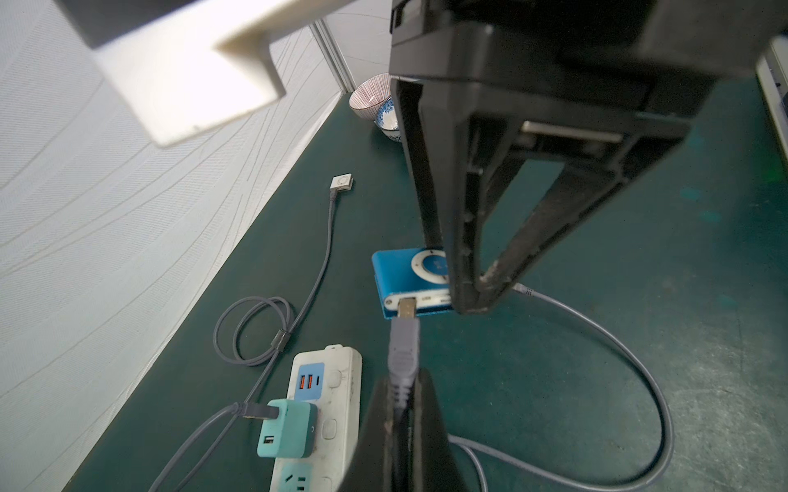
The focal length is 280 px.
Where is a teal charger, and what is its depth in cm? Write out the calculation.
Pixel: (288, 431)
Opposite edges: (262, 426), (314, 432)
Span in the image = sqrt((314 - 262)^2 + (432 - 426)^2) = 52 px
Physical span: about 4.7 cm
Distance from the camera = focal length * physical span / span in the image = 280 * 4.7 / 52 = 25.3 cm
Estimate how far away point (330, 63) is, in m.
0.725
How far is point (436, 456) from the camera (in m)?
0.063
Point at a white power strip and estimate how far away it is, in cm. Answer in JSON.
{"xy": [326, 371], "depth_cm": 29.9}
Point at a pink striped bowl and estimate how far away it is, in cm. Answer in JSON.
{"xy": [370, 94], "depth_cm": 59.7}
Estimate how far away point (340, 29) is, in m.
0.667
